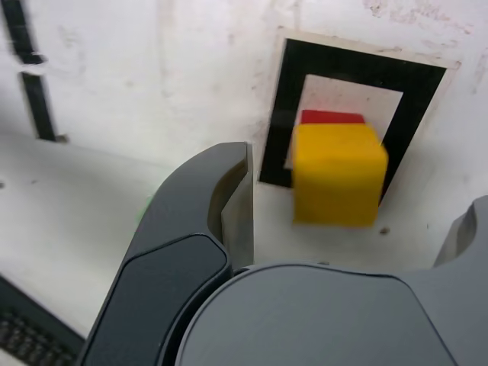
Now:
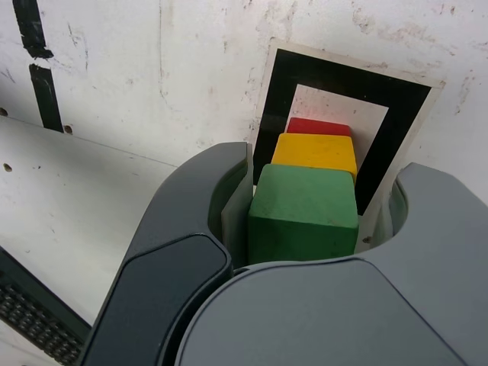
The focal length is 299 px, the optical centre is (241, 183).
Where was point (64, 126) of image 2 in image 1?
[60, 135]
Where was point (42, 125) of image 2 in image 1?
[36, 136]
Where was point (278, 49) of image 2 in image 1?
[287, 39]
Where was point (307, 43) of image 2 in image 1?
[317, 30]
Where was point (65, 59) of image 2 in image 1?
[59, 64]
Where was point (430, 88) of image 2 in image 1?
[445, 69]
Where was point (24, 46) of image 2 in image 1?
[13, 53]
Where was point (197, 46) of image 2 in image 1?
[201, 41]
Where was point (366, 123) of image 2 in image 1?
[380, 111]
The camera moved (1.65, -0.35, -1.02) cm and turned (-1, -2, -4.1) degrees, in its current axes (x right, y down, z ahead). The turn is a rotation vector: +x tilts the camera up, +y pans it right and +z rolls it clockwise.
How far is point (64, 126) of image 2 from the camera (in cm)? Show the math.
Same point in image 1: (60, 135)
Lens distortion: small
Corrected for the turn = (60, 135) rotated by (1, 2, 4.1) degrees = (77, 118)
Shift in x = 77 - 64 = 13 px
Pixels from centre = 77 - 241 = -164 px
Depth = (focal length * move right - pixels from centre * move ahead) / shift = (299 * 1.65 - (-164) * (-1.02)) / 13 = (493.35 - 167.28) / 13 = 326.07 / 13 = 25.1 cm
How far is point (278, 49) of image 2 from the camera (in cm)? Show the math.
Same point in image 1: (287, 39)
Lens distortion: small
Corrected for the turn = (287, 39) rotated by (1, 2, 4.1) degrees = (309, 36)
Shift in x = 309 - 278 = 31 px
Pixels from centre = 309 - 241 = 68 px
Depth = (focal length * move right - pixels from centre * move ahead) / shift = (299 * 1.65 - 68 * (-1.02)) / 31 = (493.35 - (-69.36)) / 31 = 562.71 / 31 = 18.2 cm
